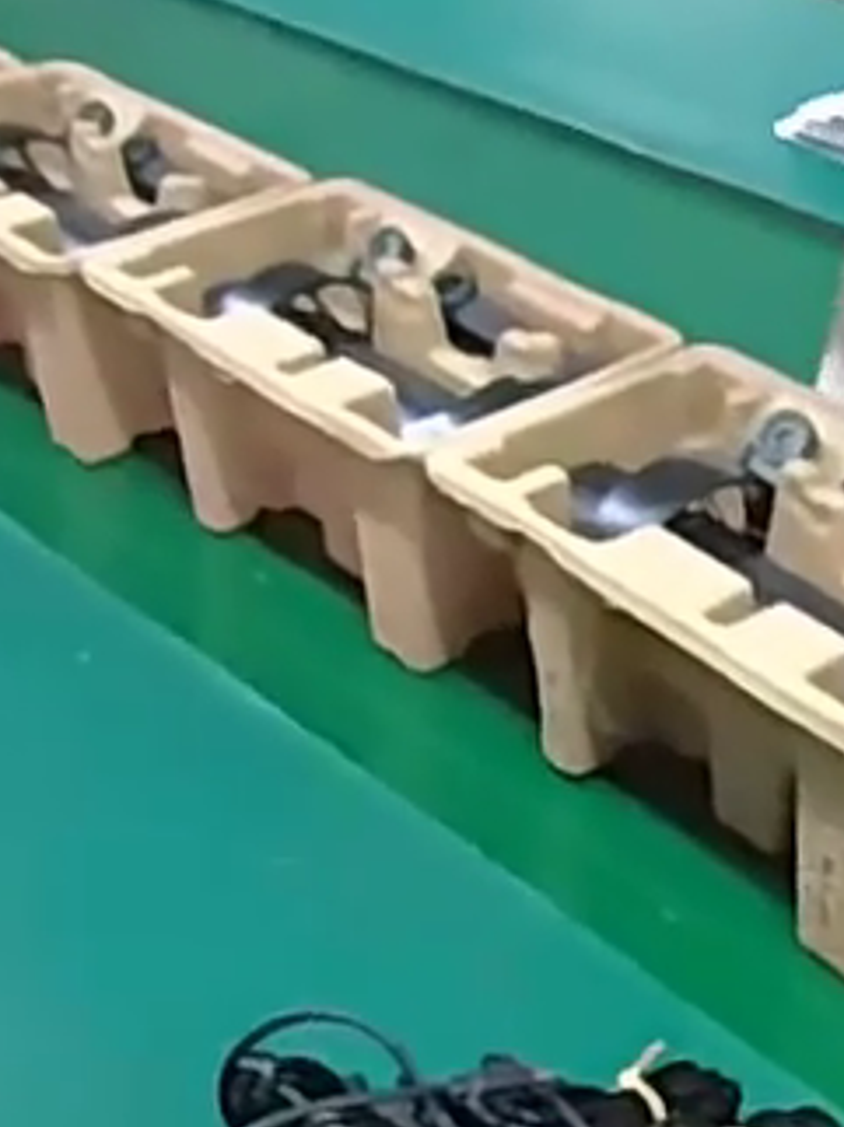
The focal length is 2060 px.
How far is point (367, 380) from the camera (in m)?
0.801
